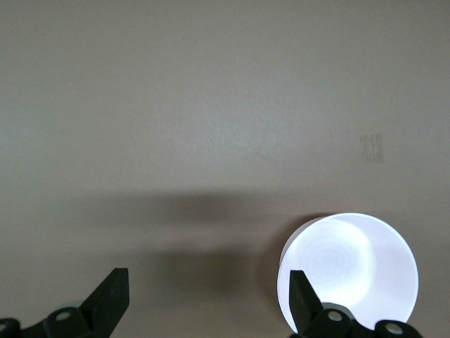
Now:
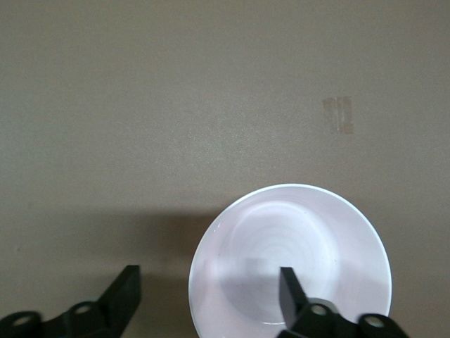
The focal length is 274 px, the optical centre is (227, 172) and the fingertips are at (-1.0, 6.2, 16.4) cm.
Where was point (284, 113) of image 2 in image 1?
[327, 147]
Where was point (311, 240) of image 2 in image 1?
[355, 246]
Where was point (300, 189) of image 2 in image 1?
[353, 216]
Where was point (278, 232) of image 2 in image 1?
[330, 241]
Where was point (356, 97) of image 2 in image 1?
[387, 134]
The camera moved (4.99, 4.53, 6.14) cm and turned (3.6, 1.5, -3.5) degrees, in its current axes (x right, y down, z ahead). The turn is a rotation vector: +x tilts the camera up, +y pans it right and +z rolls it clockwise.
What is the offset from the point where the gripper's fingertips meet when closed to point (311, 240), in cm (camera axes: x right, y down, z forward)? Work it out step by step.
In image 1: (355, 246)
Lens distortion: small
Without the rotation = (355, 246) rotated by (-3.6, -1.5, 3.5) degrees = (344, 271)
Disparity in x = 344 - 311 = 33 px
Pixels from centre = 344 - 227 = 117 px
Depth = (focal length * move right - pixels from centre * move ahead) / disparity = (274 * 4.99 - 117 * 6.14) / 33 = (1367.26 - 718.38) / 33 = 648.88 / 33 = 19.7 cm
Right of the camera ≈ 6.2 cm
Down from the camera ≈ 5.0 cm
From the fingertips = (right, down, depth) - fingertips = (6.2, 5.0, 19.7) - (-1.0, 6.2, 16.4) = (7.2, -1.2, 3.3) cm
Would the fingertips close on that exact spot? no
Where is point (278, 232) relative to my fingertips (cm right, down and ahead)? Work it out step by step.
In image 1: (330, 241)
Lens distortion: small
Without the rotation = (330, 241) rotated by (-3.6, -1.5, 3.5) degrees = (319, 265)
Disparity in x = 319 - 278 = 41 px
Pixels from centre = 319 - 227 = 92 px
Depth = (focal length * move right - pixels from centre * move ahead) / disparity = (274 * 4.99 - 92 * 6.14) / 41 = (1367.26 - 564.88) / 41 = 802.38 / 41 = 19.6 cm
Right of the camera = (x - centre x) * depth / focal length = (278 - 227) * 19.6 / 274 = 3.6 cm
Down from the camera = (y - centre y) * depth / focal length = (232 - 172) * 19.6 / 274 = 4.3 cm
From the fingertips = (right, down, depth) - fingertips = (3.6, 4.3, 19.6) - (-1.0, 6.2, 16.4) = (4.6, -1.9, 3.2) cm
Would the fingertips close on that exact spot? no
